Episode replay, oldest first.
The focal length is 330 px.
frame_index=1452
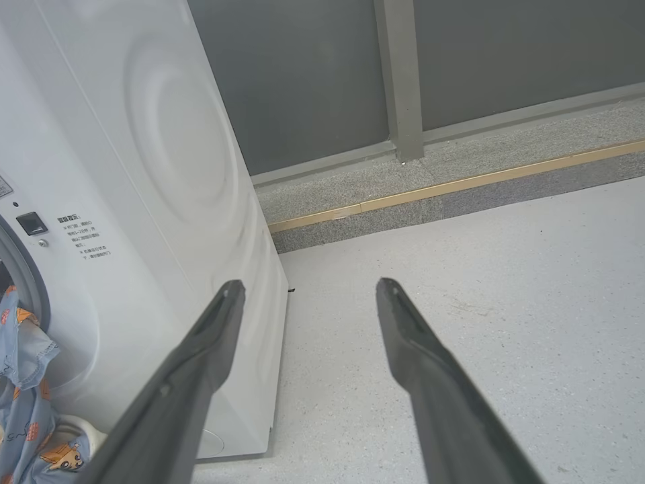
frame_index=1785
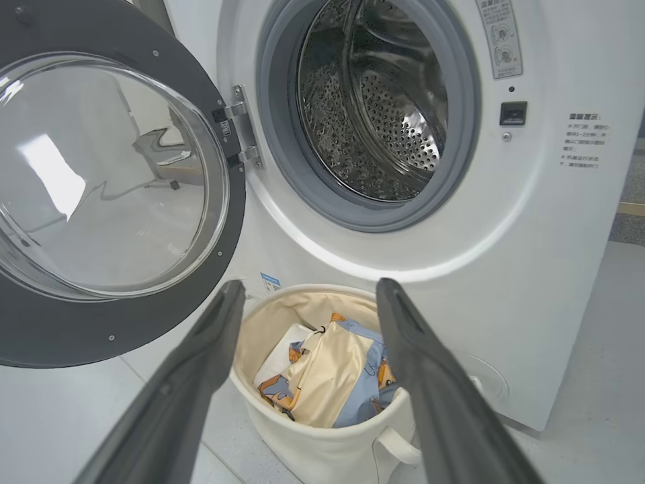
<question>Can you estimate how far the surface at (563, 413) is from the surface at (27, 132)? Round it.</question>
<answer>~32 inches.</answer>
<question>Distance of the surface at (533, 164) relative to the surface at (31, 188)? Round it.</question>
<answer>~21 inches.</answer>
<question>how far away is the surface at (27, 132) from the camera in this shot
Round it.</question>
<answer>~13 inches.</answer>
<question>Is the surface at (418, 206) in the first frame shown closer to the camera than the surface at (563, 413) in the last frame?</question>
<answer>No.</answer>
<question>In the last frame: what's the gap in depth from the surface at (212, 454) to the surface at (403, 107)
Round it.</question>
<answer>~6 inches.</answer>
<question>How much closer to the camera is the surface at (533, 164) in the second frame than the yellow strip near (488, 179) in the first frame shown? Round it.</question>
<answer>25 inches.</answer>
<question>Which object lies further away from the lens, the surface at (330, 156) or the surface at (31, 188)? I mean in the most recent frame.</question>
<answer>The surface at (330, 156).</answer>
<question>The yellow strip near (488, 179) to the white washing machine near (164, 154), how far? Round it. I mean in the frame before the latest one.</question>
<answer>~35 inches.</answer>
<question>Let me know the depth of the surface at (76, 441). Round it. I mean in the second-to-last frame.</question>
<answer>~16 inches.</answer>
